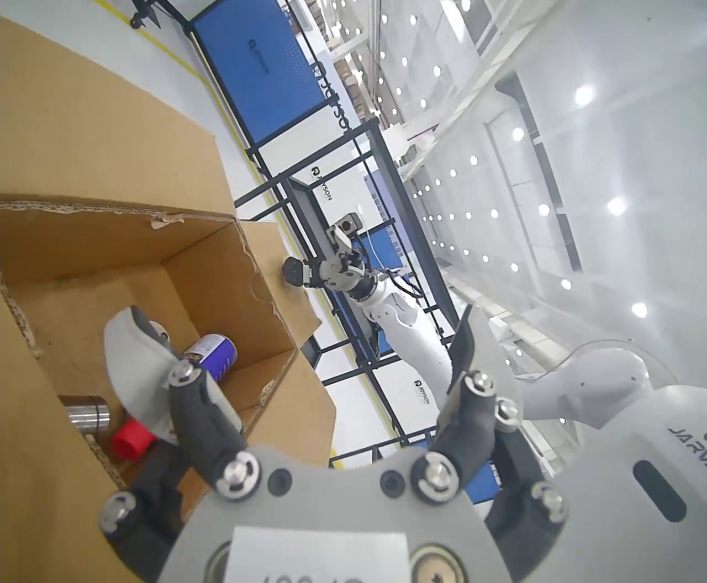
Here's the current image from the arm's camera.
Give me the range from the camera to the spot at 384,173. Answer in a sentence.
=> From where the picture was taken, the spot at 384,173 is about 88.9 cm away.
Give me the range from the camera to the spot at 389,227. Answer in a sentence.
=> From where the picture was taken, the spot at 389,227 is about 294.1 cm away.
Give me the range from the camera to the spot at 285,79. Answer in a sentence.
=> From where the picture was taken, the spot at 285,79 is about 266.3 cm away.
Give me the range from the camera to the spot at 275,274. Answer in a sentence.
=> From where the picture was taken, the spot at 275,274 is about 45.3 cm away.
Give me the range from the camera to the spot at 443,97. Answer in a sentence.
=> From where the picture was taken, the spot at 443,97 is about 450.3 cm away.
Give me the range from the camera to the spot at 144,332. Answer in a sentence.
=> From where the picture was taken, the spot at 144,332 is about 7.8 cm away.
